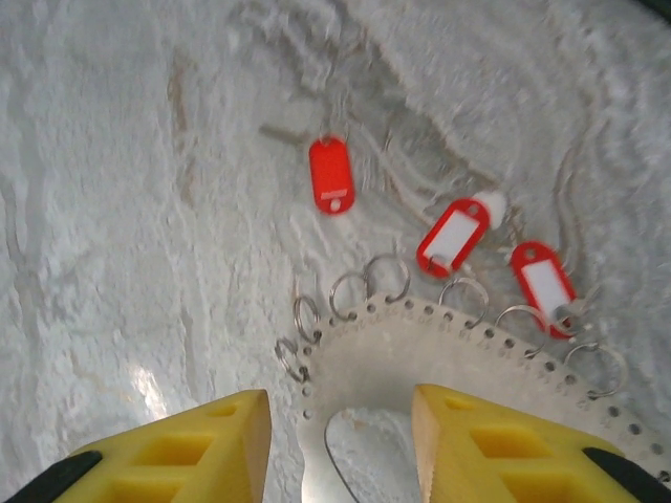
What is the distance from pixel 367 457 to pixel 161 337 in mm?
115

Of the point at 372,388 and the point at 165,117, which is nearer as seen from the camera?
the point at 372,388

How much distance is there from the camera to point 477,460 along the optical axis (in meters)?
0.061

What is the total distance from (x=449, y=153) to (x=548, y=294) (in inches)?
3.59

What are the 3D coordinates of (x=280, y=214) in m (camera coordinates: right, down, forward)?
(-0.031, -0.021, 0.224)

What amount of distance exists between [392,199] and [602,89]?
0.140 meters

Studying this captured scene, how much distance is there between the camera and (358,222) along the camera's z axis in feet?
0.715

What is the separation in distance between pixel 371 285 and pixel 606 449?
0.144m

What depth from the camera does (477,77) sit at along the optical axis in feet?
0.803

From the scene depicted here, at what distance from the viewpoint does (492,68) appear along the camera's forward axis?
24.6cm

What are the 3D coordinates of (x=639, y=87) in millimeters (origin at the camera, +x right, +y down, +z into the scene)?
(172, -94, 231)

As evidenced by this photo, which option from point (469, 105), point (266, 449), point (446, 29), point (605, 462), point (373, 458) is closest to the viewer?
point (605, 462)

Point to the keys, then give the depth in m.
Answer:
(544,283), 0.194 m

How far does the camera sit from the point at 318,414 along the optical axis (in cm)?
18.6

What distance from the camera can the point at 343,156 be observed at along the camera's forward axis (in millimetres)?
228

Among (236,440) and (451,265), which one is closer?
(236,440)

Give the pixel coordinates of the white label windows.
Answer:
[453, 237]

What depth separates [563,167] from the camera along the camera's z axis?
0.218 meters

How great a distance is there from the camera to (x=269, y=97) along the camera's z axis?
254mm
